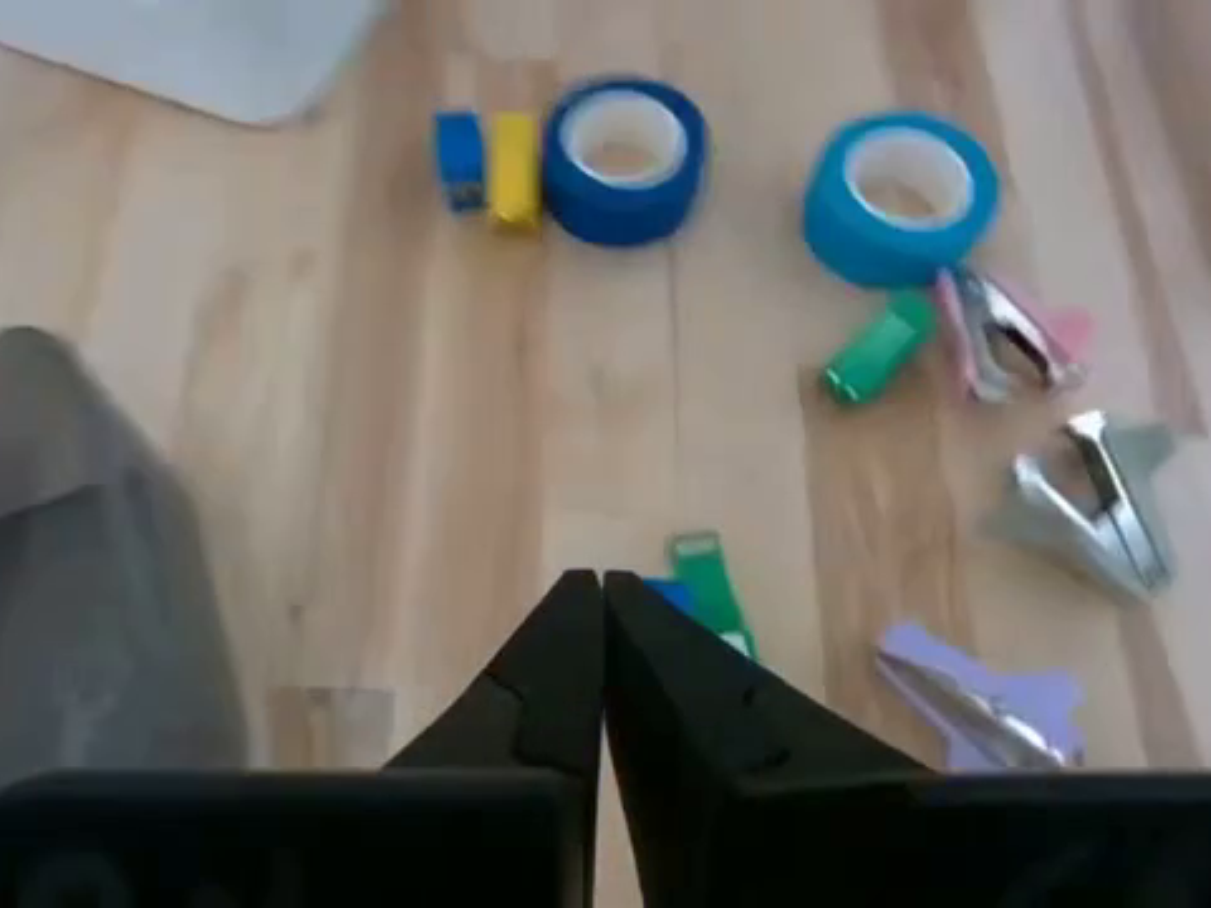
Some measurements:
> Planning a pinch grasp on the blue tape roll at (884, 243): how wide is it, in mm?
Something like 60 mm.
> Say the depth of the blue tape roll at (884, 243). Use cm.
That's 27.7 cm.
